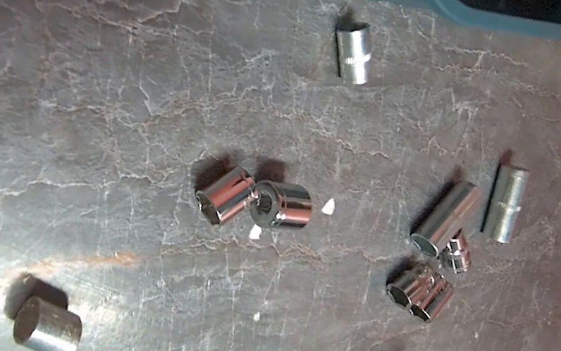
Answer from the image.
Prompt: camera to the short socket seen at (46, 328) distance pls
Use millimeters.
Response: 154 millimetres.

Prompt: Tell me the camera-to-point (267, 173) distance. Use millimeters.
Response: 226 millimetres.

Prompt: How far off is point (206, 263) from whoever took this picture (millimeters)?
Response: 216 millimetres.

